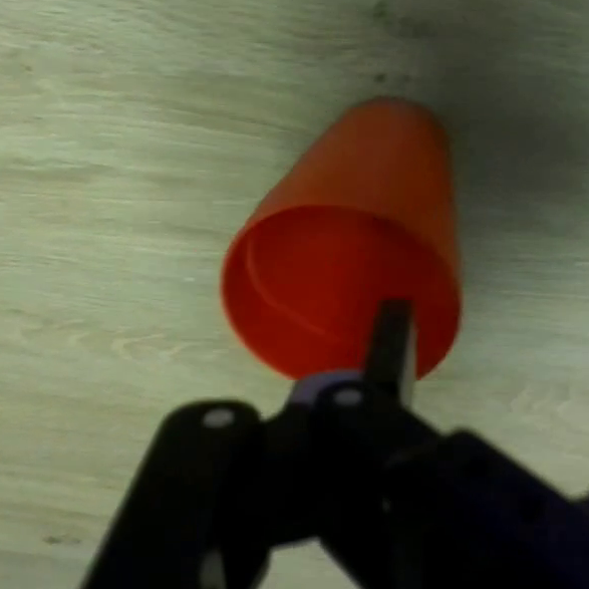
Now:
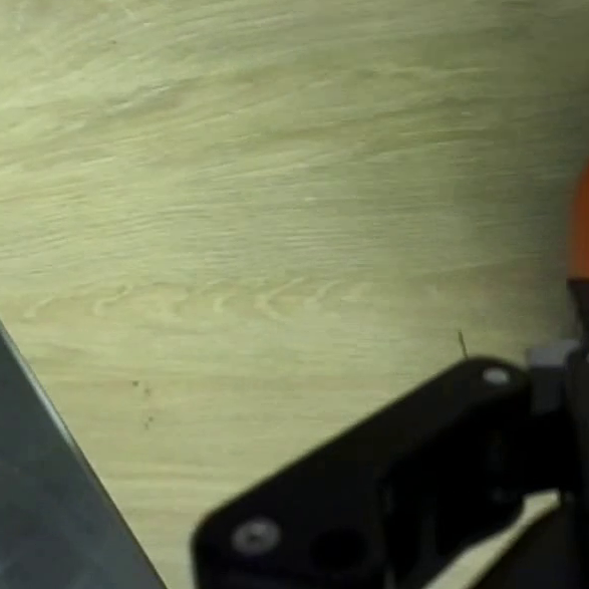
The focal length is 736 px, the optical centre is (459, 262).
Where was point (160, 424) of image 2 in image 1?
out of view
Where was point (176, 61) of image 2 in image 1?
[95, 149]
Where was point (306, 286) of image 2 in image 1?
[164, 341]
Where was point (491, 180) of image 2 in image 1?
hidden
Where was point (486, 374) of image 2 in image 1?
on the gripper
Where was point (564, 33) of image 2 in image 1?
hidden
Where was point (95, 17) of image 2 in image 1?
[24, 94]
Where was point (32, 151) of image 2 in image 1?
out of view
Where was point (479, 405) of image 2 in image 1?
on the gripper
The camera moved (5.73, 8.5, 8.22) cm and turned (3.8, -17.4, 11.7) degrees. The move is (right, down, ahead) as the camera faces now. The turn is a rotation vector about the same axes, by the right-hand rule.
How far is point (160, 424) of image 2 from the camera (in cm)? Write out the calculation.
In image 1: out of view, so can't triangulate
Estimated depth ≈ 46.3 cm
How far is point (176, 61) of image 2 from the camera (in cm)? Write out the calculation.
In image 1: (95, 149)
Lens distortion: small
Corrected for the turn = (95, 149) rotated by (-3.8, 17.4, -11.7) degrees = (335, 254)
Disparity in y = 254 − 61 = 193 px
Pixels from centre = 254 − 262 = -8 px
Depth = (focal length × move down − pixels from centre × move ahead) / disparity = (736 × 8.5 − (-8) × 8.22) / 193 = (6256 − (-65.76)) / 193 = 6321.76 / 193 = 32.8 cm
